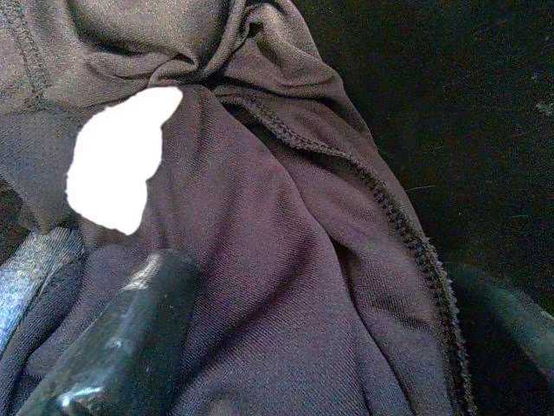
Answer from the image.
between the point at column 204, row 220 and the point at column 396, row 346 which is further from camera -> the point at column 204, row 220
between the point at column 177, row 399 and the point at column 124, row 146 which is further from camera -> the point at column 124, row 146
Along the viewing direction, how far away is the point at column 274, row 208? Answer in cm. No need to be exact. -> 10 cm
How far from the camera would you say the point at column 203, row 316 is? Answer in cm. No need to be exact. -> 9 cm
